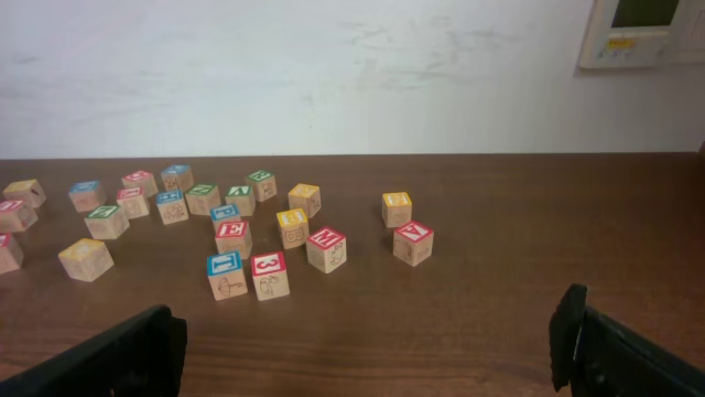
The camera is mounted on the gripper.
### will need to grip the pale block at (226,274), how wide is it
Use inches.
1.2 inches

